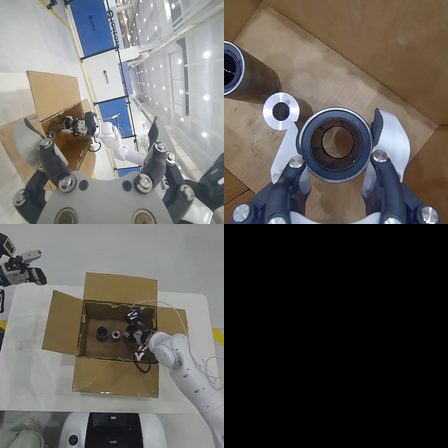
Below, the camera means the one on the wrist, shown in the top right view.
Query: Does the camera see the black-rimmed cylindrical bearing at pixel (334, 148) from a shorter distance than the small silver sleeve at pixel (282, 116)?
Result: No.
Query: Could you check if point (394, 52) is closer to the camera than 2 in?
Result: No.
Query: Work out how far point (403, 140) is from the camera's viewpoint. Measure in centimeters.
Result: Around 8.5 cm.
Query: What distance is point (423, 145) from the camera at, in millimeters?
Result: Around 176 mm.
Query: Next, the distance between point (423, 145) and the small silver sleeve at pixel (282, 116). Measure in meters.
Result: Around 0.165 m.
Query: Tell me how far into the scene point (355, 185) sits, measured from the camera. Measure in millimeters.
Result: Around 184 mm.
